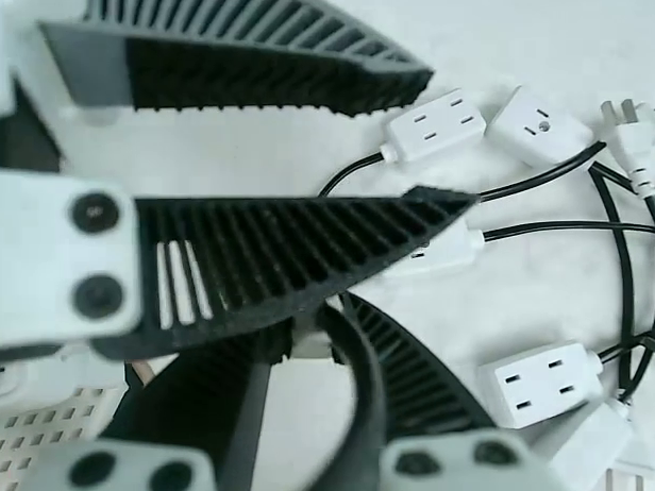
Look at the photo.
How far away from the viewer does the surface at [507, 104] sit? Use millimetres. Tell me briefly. The estimated depth of the surface at [507, 104] from the camera is 262 millimetres.
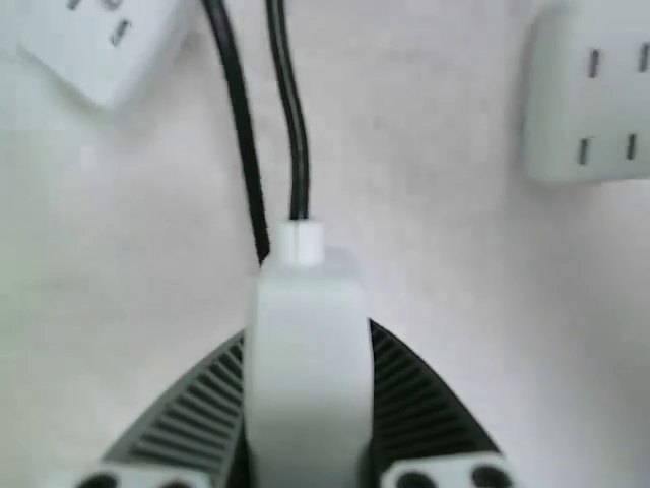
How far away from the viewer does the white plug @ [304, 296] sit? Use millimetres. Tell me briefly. The estimated depth of the white plug @ [304, 296] from the camera is 91 millimetres.
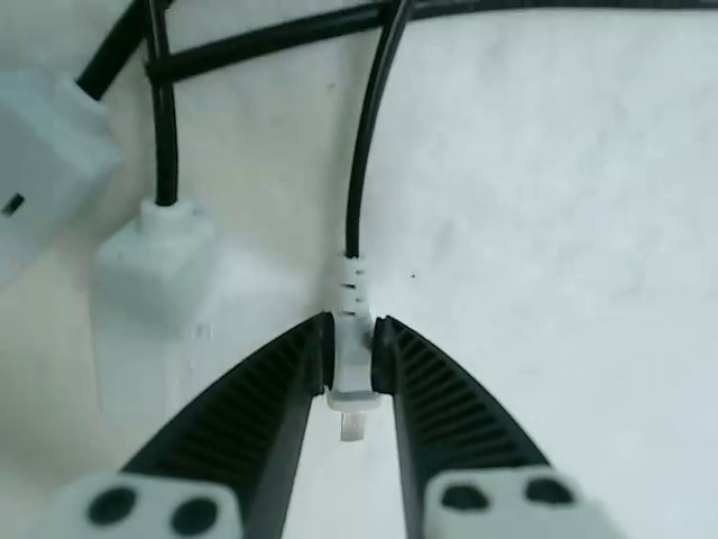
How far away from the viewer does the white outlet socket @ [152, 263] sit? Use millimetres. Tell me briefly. The estimated depth of the white outlet socket @ [152, 263] from the camera is 103 millimetres.
